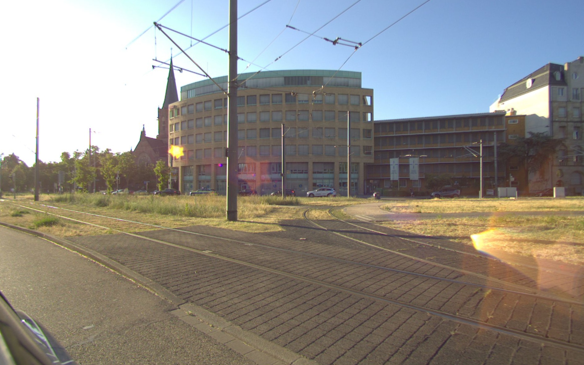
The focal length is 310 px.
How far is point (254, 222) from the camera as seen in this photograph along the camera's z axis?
1329cm

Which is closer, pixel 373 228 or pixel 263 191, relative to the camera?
pixel 373 228

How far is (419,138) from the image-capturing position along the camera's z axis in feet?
223

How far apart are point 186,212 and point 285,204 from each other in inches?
437

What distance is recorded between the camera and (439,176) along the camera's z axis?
56.2 m

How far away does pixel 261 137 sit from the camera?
64912 millimetres

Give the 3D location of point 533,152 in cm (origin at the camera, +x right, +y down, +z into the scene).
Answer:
(4193, -511, 5418)

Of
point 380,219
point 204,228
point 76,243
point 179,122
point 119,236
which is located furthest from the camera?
point 179,122

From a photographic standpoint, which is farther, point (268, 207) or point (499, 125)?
point (499, 125)

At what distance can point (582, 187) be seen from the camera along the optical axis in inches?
2268

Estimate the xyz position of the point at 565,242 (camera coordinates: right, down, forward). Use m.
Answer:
(6.32, 1.34, 7.23)

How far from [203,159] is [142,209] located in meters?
52.6

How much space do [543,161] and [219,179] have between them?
203ft

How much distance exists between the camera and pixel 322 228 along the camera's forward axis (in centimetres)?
1149

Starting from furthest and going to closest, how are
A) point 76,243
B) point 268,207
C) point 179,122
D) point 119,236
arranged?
point 179,122, point 268,207, point 119,236, point 76,243

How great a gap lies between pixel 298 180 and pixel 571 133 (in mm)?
51181

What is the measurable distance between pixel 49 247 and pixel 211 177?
61.2 meters

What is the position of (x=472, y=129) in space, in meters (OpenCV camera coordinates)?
(37.67, -10.80, 64.98)

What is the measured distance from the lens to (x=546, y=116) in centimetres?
5774

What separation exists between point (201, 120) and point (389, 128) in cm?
4272

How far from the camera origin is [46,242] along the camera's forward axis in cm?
871

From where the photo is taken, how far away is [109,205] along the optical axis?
2328 cm

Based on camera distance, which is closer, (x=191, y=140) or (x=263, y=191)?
(x=263, y=191)
